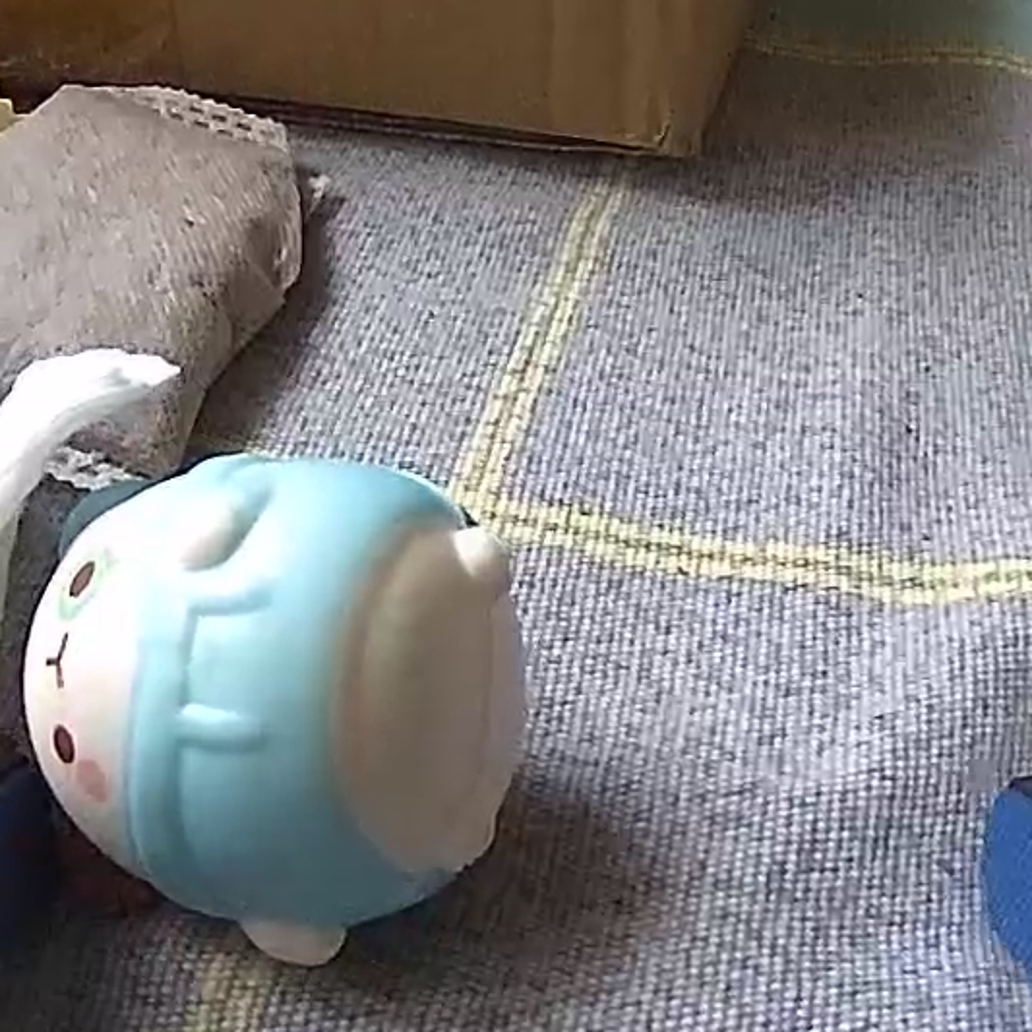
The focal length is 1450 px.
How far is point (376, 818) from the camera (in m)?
0.111
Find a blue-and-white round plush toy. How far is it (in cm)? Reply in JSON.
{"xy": [277, 686], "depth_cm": 10.7}
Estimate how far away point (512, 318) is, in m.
0.223
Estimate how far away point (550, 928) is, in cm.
14.1
